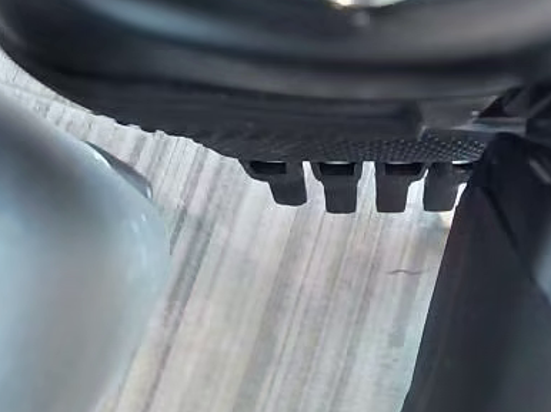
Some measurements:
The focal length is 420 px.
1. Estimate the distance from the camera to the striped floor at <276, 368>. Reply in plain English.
I'd say 62.5 cm.
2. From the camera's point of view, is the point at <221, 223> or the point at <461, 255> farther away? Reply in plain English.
Looks like the point at <221, 223>.
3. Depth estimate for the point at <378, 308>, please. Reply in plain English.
Roughly 63.5 cm from the viewpoint.
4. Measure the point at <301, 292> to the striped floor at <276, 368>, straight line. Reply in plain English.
Just about 11.6 cm.
